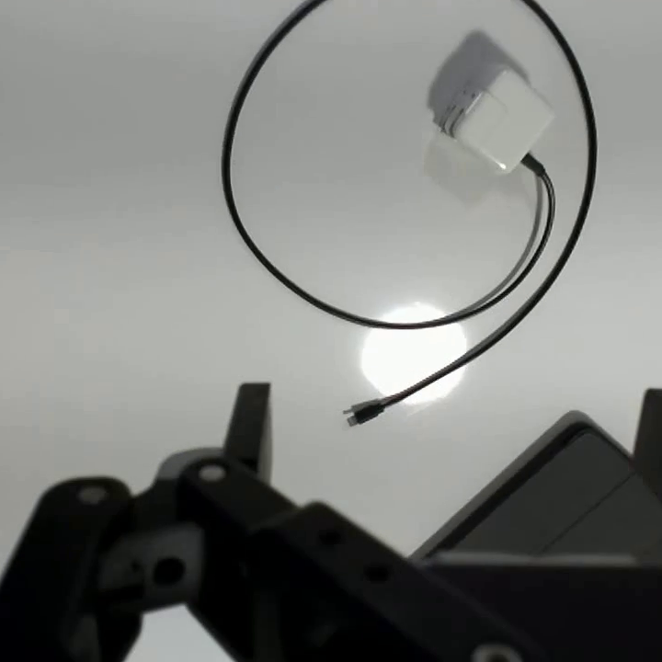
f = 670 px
<question>Estimate the real-world distance between the plug at 499,116 and the connector at 372,407. Answer in cm.</question>
<answer>20.5 cm</answer>
<question>Planning a pinch grasp on the plug at 499,116: how wide is it (cm)?</question>
<answer>4.9 cm</answer>
<question>What's the camera depth reading for the plug at 499,116 (cm)?</question>
<answer>36.5 cm</answer>
